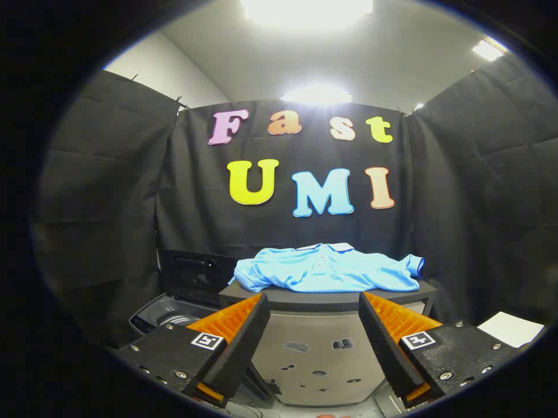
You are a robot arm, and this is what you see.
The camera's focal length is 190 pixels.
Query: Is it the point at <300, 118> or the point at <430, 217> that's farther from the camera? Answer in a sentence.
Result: The more distant is the point at <300, 118>.
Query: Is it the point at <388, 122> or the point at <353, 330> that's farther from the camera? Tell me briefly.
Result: the point at <388, 122>
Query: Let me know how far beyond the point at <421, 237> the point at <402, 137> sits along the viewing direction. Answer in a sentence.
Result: The point at <402, 137> is farther by 18.3 cm.
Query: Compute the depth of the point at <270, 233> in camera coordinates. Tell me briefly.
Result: Estimated at 110.1 cm.
